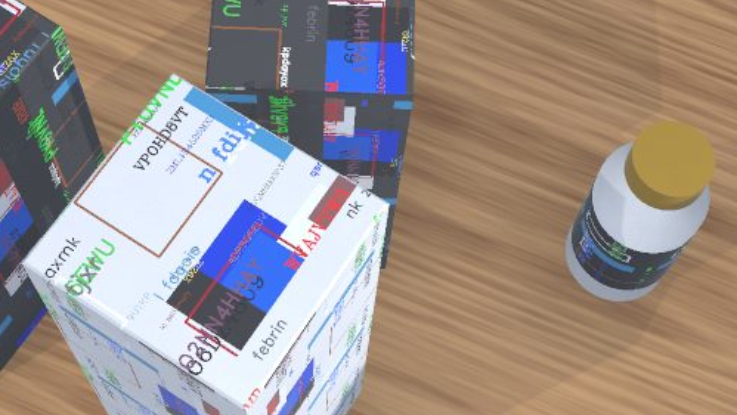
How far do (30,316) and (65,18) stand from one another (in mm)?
147

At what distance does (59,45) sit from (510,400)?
23.8 cm

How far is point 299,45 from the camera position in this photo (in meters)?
0.42

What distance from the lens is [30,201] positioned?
477 mm

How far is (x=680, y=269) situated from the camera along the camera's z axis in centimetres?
57.5

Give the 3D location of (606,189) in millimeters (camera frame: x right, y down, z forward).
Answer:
(89, -7, 507)

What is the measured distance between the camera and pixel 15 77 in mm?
415

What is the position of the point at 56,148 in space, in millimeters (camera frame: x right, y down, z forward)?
(-110, -21, 472)

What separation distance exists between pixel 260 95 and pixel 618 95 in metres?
0.24

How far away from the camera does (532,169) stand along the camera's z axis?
0.59m

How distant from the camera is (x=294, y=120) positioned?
43.6 cm

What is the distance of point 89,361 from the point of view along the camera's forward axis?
0.42 m

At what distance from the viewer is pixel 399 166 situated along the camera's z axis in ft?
1.54
